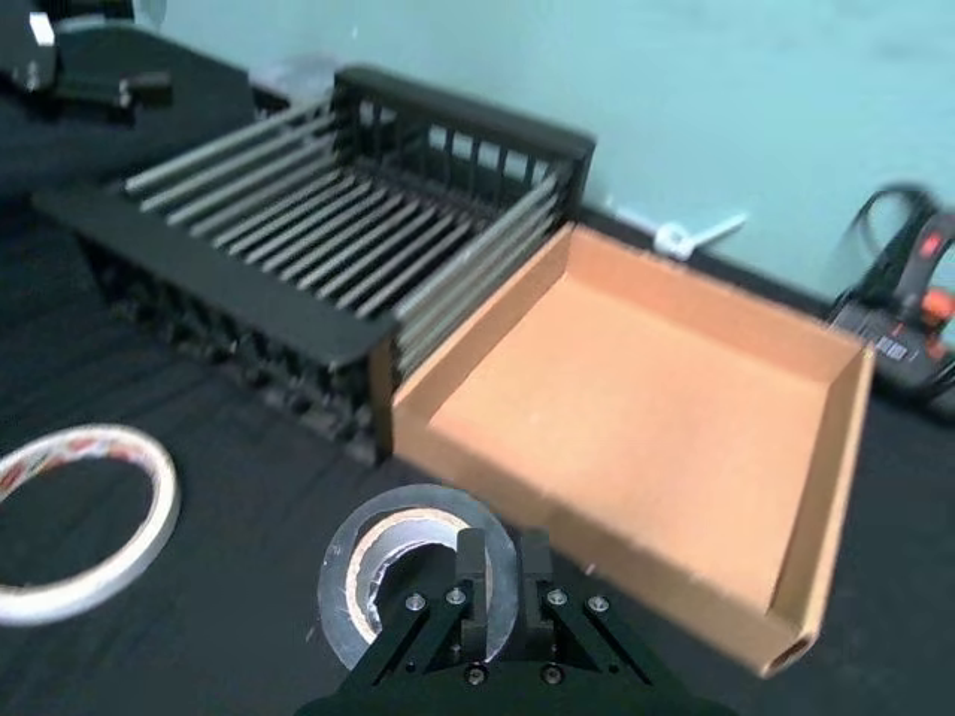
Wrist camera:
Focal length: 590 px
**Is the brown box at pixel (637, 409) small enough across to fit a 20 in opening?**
Yes.

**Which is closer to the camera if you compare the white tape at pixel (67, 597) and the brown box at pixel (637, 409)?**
The white tape.

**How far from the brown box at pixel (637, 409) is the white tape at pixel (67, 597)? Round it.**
Approx. 11 in.

